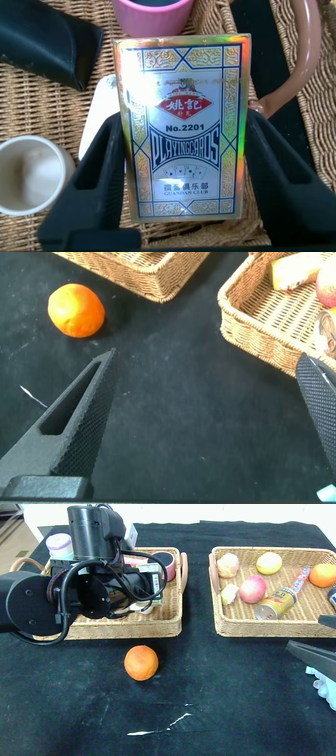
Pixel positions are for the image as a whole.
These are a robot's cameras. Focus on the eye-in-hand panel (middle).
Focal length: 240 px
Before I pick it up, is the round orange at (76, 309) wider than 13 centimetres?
No.
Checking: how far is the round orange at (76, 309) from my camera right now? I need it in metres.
0.325 metres.
